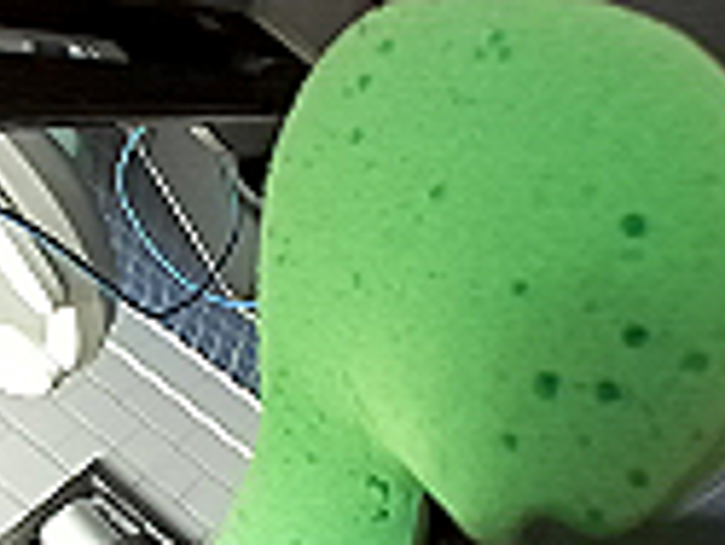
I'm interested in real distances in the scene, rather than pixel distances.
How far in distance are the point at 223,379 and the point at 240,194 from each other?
763 mm

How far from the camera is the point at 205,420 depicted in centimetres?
107.8

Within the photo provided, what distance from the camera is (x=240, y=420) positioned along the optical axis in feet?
3.601

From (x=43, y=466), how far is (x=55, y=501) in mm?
82

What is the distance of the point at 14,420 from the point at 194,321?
372 mm

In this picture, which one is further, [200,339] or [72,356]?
[200,339]

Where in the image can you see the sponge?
(530, 263)

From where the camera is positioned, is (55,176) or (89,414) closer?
(55,176)

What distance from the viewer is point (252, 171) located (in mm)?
453

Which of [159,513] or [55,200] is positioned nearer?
[55,200]

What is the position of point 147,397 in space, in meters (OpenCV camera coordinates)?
(-0.449, 0.262, 1.075)

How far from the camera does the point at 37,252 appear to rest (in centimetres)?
50.6

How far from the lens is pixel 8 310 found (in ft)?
2.148

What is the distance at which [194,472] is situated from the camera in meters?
1.010

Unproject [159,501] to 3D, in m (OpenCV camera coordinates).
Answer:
(-0.383, 0.434, 0.965)

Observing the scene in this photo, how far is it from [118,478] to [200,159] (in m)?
0.763

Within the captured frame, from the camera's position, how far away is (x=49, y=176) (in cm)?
52.2

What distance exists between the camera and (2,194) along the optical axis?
1.649ft
